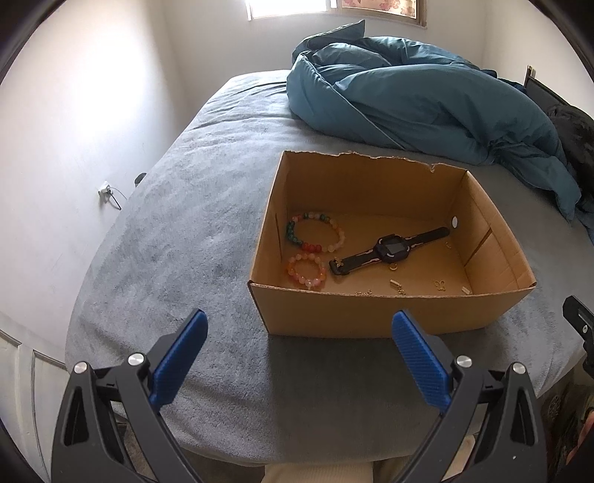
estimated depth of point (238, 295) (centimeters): 28
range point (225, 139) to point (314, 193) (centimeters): 38
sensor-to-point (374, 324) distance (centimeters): 20
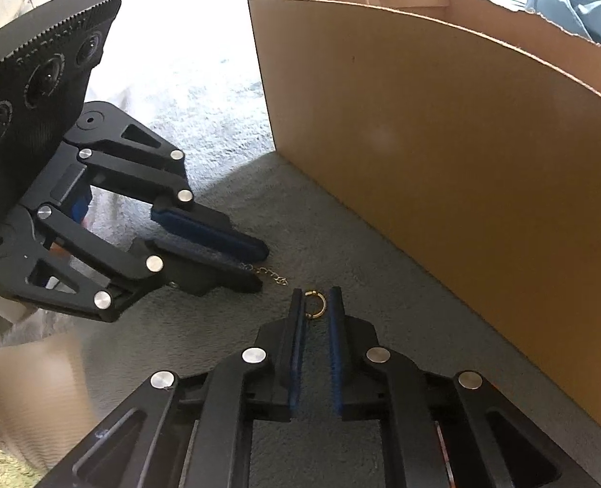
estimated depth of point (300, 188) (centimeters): 18
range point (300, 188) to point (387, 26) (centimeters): 12
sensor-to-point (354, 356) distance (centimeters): 8
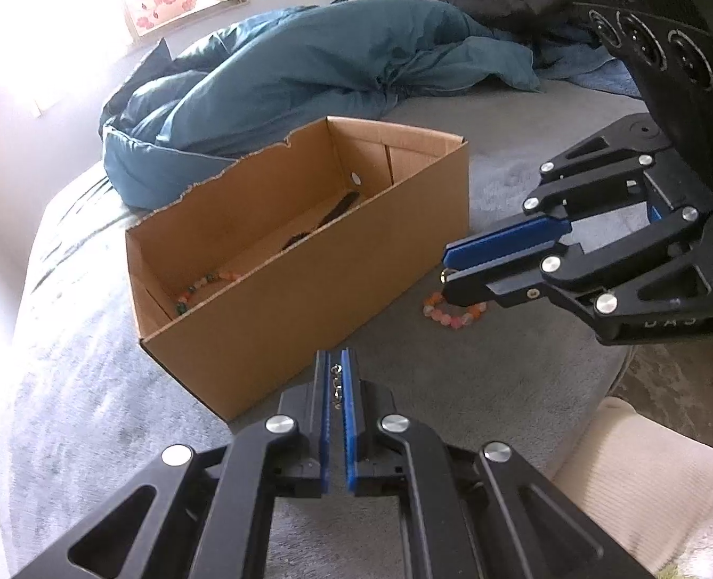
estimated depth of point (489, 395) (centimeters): 21
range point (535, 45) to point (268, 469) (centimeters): 118
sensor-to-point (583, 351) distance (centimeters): 21
